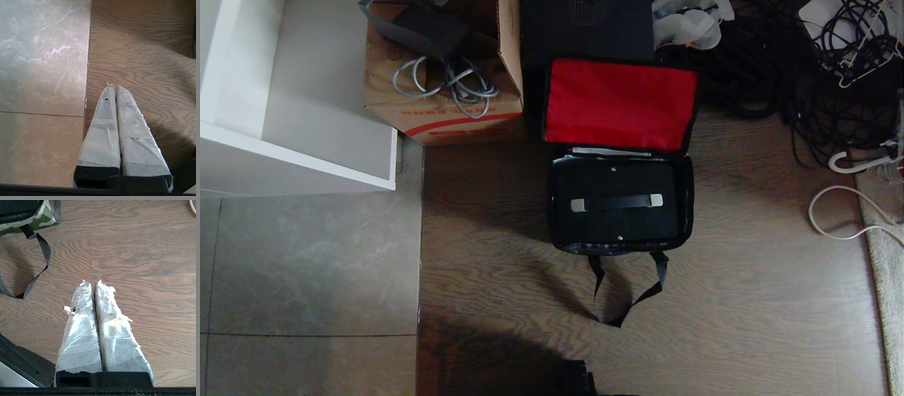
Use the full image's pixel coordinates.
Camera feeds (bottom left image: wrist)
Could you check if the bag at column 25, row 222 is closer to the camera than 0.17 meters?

no

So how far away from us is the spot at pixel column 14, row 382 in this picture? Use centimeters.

33.0 centimeters

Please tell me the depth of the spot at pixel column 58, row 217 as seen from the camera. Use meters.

0.514 meters

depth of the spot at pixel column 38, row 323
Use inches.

22.6 inches

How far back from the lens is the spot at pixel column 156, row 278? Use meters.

0.577 meters

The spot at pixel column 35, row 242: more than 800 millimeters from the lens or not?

no

